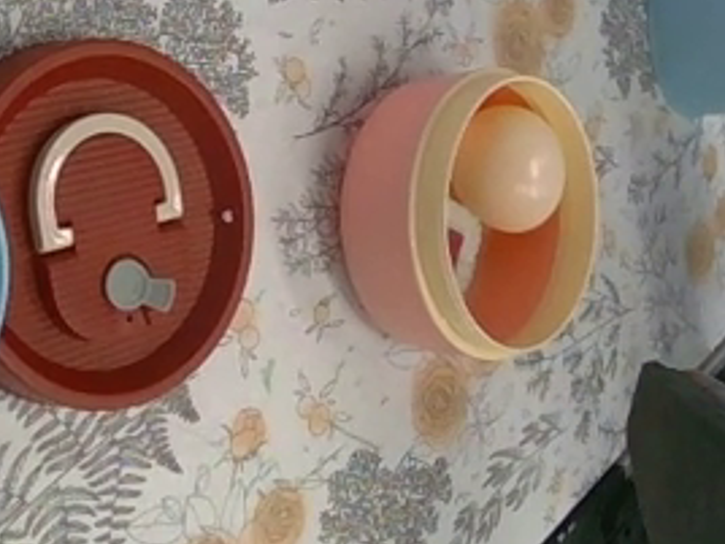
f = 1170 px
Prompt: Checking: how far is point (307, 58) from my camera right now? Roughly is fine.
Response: 45 cm

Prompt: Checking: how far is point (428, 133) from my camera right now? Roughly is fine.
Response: 43 cm

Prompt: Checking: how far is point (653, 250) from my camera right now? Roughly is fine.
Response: 66 cm

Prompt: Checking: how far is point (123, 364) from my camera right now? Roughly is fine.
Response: 37 cm

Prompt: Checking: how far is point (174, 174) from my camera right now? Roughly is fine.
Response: 38 cm

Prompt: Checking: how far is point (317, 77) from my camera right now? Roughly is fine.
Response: 45 cm

